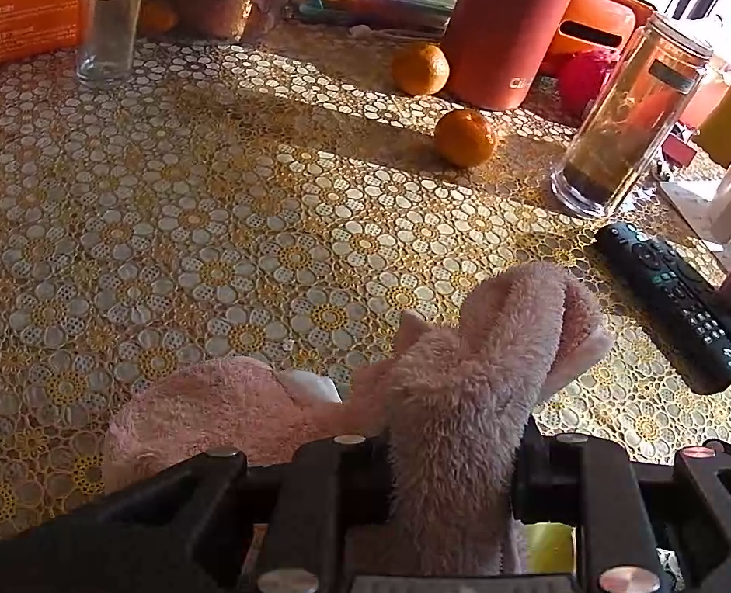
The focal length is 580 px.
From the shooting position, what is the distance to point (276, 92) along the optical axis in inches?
18.13

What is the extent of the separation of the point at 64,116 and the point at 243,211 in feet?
0.54

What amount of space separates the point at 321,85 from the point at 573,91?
11.53 inches

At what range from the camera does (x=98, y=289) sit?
0.949ft

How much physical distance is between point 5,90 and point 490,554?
461 millimetres

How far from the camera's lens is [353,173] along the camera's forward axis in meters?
0.41

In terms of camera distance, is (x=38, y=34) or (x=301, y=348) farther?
(x=38, y=34)

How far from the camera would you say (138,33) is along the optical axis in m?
0.47

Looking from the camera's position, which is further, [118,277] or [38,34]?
[38,34]

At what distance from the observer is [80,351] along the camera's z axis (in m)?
0.26

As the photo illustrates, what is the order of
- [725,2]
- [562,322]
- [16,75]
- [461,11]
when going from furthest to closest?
[725,2]
[461,11]
[16,75]
[562,322]

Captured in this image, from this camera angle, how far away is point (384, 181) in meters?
0.42

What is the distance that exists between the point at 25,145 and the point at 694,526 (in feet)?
1.36

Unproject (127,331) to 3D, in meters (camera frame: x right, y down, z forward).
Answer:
(-0.122, 0.018, 0.279)

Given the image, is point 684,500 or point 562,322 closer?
point 684,500

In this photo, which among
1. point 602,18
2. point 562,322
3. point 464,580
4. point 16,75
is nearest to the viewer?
point 464,580

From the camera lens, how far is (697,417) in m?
0.34

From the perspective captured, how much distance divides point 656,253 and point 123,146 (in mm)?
414

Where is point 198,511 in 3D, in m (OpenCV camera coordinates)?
(-0.024, 0.030, 0.077)

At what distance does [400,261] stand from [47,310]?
8.42 inches

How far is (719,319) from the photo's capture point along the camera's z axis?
39.3 cm

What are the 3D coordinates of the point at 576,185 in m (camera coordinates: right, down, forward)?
(0.173, -0.092, 0.454)

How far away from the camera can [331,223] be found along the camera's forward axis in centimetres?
37.2
